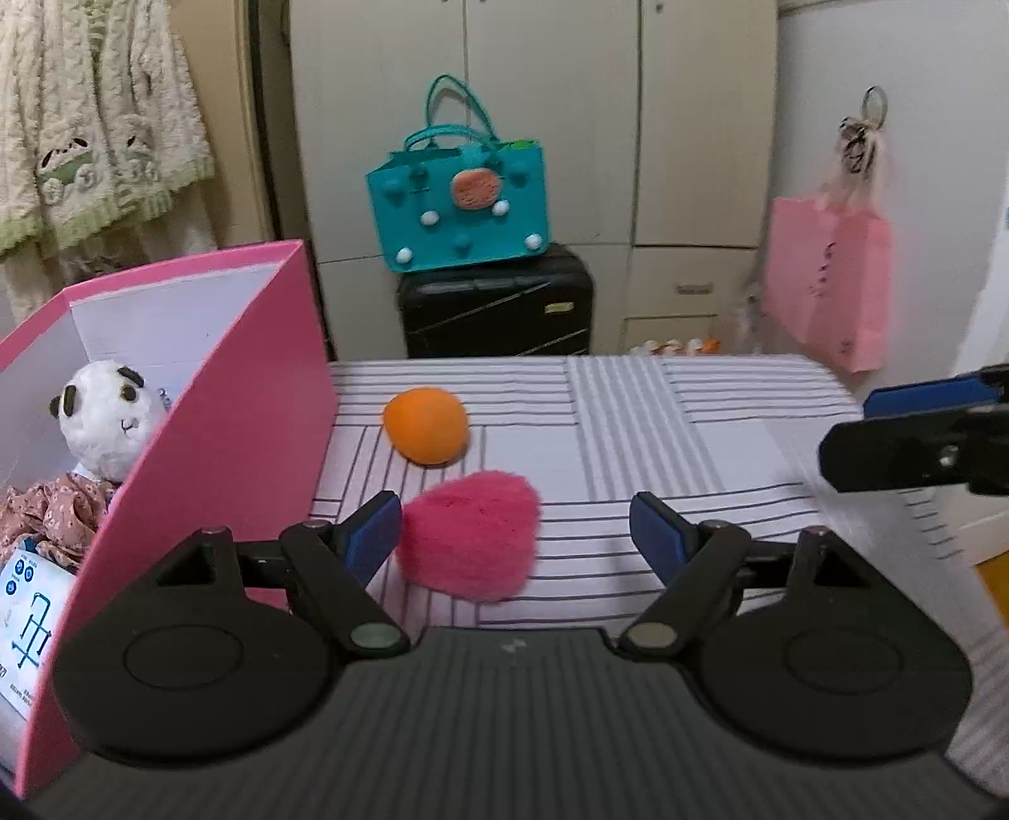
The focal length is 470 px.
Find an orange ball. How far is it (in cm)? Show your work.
Pixel: (426, 426)
Endpoints: (387, 432), (469, 423)
Apparent size = √((469 - 387)² + (432 - 423)²) = 82 px
True size ≈ 4.4 cm
Distance = focal length · true size / apparent size = 470 · 4.4 / 82 = 25.2 cm
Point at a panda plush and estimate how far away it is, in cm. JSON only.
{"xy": [104, 412], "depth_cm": 18.9}
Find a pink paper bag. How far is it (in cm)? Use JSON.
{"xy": [828, 282], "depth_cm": 69.5}
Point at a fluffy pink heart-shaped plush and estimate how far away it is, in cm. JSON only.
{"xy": [470, 542], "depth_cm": 17.5}
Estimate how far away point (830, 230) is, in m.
0.681
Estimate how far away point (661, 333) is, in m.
1.174
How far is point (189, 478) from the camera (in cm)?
12.5
